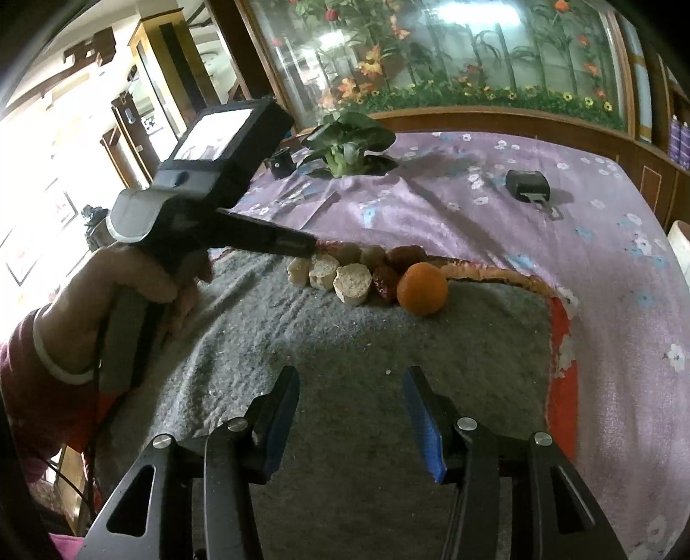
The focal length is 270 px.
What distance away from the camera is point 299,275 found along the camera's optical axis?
22.9cm

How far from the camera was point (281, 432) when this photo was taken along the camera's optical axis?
0.265 feet

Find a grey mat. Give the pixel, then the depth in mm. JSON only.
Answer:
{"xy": [345, 366], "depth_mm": 169}

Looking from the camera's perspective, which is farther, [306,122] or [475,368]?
[306,122]

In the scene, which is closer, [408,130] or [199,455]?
[199,455]

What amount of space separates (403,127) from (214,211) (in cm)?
127.0

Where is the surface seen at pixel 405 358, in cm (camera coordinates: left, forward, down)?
(-3.6, 16.0, 3.2)

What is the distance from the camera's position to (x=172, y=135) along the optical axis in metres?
1.625

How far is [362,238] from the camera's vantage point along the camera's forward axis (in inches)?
10.13

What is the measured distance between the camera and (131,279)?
0.107 metres

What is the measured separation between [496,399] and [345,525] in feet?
0.341

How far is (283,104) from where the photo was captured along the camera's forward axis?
1.185 m

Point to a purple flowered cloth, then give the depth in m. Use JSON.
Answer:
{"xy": [496, 224], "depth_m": 0.227}

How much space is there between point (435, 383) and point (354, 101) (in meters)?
1.450

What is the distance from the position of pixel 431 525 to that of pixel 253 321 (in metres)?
0.205

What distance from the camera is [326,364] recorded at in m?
0.175

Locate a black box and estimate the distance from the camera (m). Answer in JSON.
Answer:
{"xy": [280, 166], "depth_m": 0.535}

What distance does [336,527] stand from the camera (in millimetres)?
101

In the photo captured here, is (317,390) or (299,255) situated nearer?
(317,390)

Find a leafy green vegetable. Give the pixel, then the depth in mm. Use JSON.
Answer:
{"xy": [347, 144], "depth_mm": 337}

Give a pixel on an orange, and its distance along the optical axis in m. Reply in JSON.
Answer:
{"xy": [421, 289], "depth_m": 0.159}

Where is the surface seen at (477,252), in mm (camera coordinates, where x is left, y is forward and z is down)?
(-104, 193, -43)
